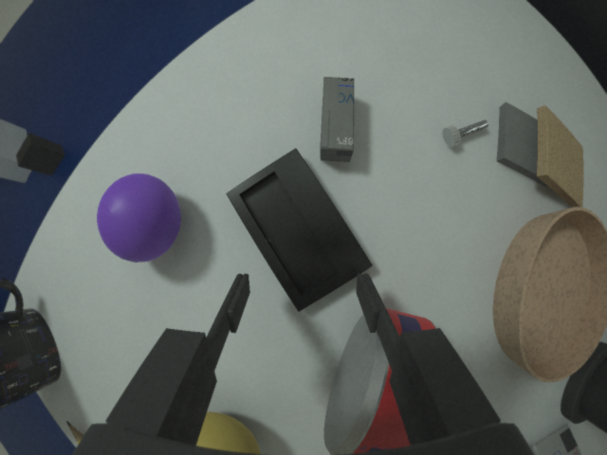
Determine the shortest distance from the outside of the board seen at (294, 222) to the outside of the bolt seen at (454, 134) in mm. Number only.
93

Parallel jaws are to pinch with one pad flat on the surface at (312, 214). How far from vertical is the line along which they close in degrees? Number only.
0

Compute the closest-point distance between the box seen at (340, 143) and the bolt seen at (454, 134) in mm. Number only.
65

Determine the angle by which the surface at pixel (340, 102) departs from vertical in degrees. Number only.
90

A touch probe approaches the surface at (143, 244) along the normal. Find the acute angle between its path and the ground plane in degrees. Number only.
33

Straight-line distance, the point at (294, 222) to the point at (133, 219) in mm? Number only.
94

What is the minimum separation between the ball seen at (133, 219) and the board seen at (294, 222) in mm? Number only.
32

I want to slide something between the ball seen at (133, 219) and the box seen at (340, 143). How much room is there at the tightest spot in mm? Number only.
93

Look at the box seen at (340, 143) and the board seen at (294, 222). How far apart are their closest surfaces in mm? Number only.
10

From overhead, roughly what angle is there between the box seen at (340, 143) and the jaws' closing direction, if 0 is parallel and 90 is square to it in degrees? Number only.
86

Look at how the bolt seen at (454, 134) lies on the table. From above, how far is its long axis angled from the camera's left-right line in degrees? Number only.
23

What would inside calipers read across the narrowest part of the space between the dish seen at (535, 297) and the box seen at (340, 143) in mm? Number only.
131

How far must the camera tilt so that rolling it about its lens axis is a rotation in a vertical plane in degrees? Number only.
85

